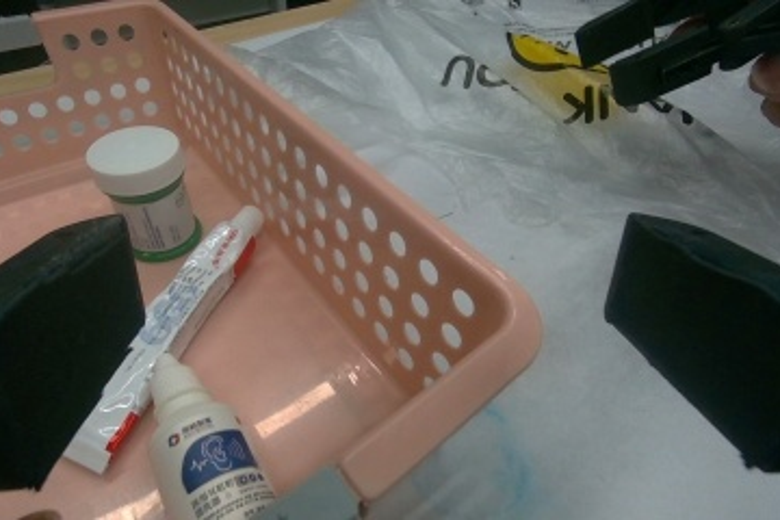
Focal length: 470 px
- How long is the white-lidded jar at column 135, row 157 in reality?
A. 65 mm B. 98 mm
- A. 65 mm
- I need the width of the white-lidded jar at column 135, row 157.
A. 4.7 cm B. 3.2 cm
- B. 3.2 cm
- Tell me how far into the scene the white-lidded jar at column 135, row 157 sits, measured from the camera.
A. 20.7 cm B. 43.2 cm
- A. 20.7 cm
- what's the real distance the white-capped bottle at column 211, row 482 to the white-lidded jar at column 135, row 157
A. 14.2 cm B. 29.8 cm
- A. 14.2 cm
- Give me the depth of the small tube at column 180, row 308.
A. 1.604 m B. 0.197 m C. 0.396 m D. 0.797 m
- B. 0.197 m
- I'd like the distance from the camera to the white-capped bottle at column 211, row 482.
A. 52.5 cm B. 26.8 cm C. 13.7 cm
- C. 13.7 cm
